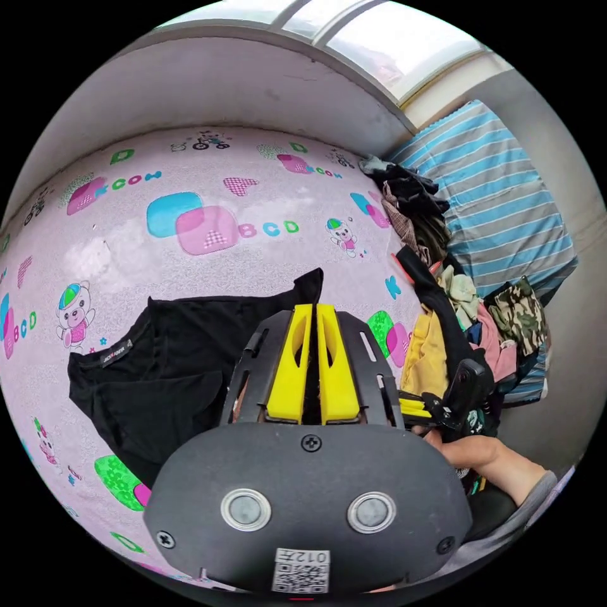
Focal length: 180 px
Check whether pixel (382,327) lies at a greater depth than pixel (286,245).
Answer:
yes
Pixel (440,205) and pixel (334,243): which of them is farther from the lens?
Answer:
pixel (440,205)
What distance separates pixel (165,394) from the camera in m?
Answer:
0.221 metres
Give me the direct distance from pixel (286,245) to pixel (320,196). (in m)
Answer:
0.304 metres
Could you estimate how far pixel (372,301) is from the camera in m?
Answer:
0.533 metres
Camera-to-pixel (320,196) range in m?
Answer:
0.578 metres
